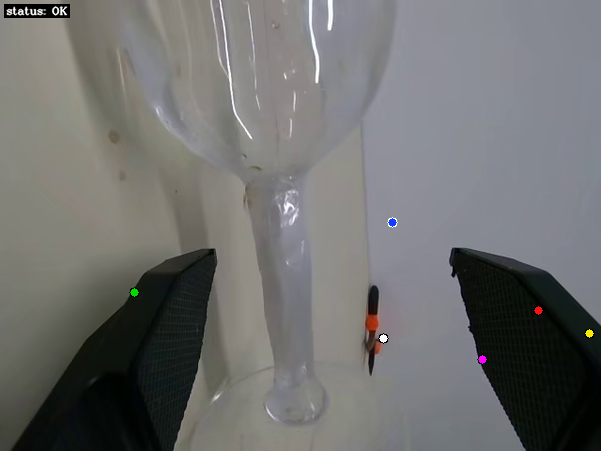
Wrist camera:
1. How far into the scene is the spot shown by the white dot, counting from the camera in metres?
0.621
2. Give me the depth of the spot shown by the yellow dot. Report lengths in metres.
0.062
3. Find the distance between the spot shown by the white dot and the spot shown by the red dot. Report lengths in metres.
0.590
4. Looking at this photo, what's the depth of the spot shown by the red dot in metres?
0.067
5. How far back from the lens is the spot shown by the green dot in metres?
0.071
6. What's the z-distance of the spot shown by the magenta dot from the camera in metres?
0.086
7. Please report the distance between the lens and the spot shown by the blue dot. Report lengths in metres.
0.555
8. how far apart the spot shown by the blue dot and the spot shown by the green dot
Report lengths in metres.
0.516
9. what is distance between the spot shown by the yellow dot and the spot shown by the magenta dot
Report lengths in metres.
0.028
